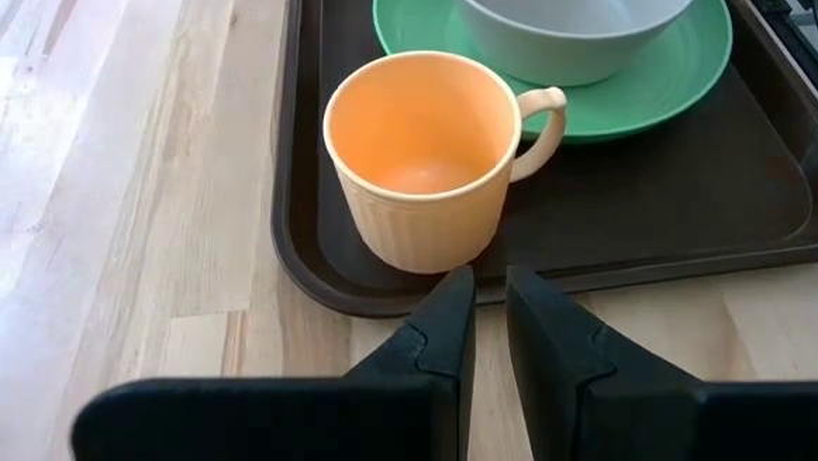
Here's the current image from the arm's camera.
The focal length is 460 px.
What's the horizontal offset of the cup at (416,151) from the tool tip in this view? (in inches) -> About 1.3 inches left, I think.
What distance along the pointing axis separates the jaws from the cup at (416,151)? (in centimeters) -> 15.6 centimeters or so.
